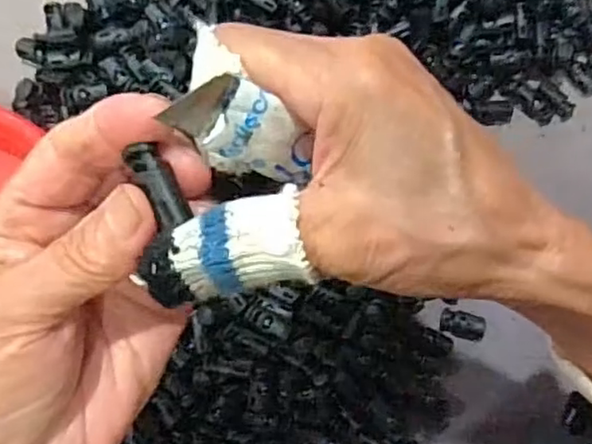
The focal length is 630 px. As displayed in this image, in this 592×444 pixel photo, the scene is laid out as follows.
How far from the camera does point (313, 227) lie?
164 mm

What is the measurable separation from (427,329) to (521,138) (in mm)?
143

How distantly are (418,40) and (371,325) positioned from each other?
0.576 ft

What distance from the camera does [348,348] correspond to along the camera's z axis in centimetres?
36.1

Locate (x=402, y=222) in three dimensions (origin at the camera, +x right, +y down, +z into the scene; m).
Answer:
(0.028, 0.000, 0.162)

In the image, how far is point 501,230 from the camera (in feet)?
0.551

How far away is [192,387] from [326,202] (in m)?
0.230

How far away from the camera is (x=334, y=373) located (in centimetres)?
36.0

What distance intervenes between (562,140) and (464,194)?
279 mm

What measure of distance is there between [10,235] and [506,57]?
1.032ft

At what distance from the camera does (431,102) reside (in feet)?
0.545

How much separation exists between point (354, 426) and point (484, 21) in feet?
0.858

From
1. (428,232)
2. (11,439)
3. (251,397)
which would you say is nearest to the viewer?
(428,232)

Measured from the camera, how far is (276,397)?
360 mm

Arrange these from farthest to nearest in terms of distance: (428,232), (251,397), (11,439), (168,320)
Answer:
1. (251,397)
2. (168,320)
3. (11,439)
4. (428,232)

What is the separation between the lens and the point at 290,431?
14.36 inches

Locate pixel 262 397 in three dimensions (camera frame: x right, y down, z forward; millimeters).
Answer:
(-18, 100, 359)

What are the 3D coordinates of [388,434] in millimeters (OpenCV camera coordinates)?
(55, 126, 362)

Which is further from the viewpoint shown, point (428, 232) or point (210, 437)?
point (210, 437)

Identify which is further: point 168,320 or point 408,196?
point 168,320

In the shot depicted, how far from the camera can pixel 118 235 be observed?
0.589ft

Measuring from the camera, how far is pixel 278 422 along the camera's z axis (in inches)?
14.29

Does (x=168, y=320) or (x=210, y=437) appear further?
(x=210, y=437)
